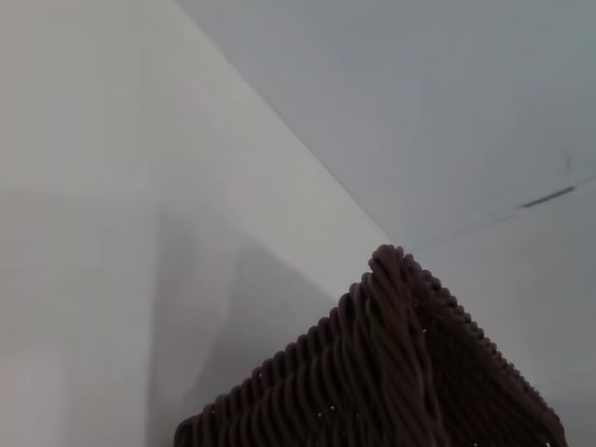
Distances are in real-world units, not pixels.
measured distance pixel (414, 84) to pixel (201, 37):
0.147 m.
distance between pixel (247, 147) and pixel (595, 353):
0.557 m.
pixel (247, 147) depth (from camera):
0.455 m.
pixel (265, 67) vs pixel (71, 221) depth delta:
0.165 m.
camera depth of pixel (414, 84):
0.469 m.
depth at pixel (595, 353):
0.811 m.
